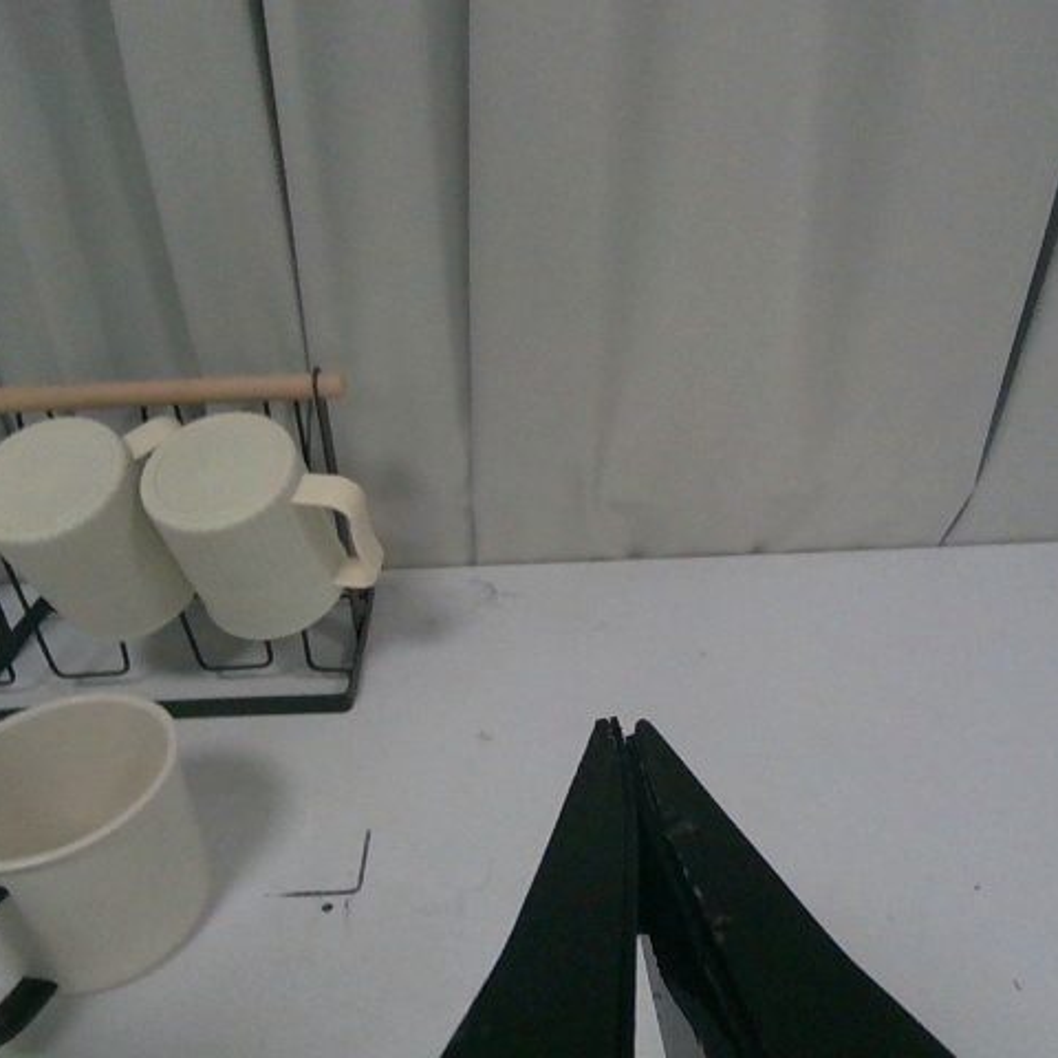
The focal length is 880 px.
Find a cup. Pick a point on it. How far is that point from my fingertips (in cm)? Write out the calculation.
Where the fingertips would meet: at (585, 736), depth ≈ 10.0 cm
Cup: at (67, 821), depth ≈ 38.9 cm
Ahead = object depth − fingertip depth = 38.9 − 10.0 = 28.9 cm
Right of the fingertips ≈ -20.9 cm
Down from the fingertips ≈ 10.3 cm
Total distance = √(ahead² + right² + down²) = √(28.9² + (-20.9)² + 10.3²) = 37.1 cm
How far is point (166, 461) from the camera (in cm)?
41.4
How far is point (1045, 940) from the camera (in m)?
0.364
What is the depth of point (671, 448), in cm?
56.7
